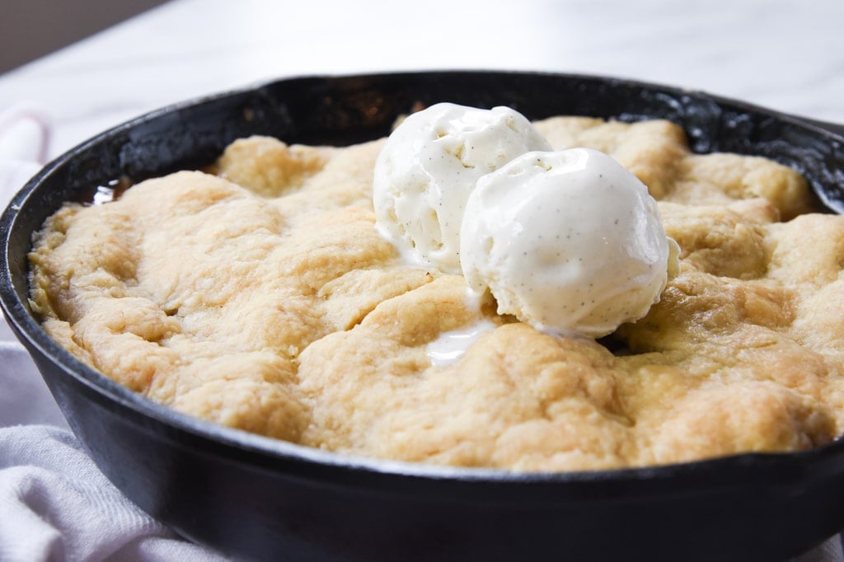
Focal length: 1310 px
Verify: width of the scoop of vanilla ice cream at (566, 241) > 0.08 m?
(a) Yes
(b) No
b
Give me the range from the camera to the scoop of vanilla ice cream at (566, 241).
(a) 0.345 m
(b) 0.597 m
a
